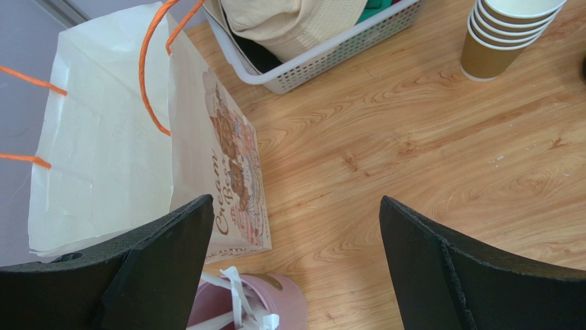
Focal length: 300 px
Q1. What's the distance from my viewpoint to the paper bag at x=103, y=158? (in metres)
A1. Estimated at 0.305 m.

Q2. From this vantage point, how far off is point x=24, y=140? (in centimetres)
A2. Its depth is about 37.8 cm.

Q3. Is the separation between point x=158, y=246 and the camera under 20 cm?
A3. Yes.

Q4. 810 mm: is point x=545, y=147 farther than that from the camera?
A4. No.

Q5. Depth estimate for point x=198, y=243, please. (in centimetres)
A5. Estimated at 12.6 cm.

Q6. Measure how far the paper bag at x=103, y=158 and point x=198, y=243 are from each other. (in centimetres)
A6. It's about 24.3 cm.

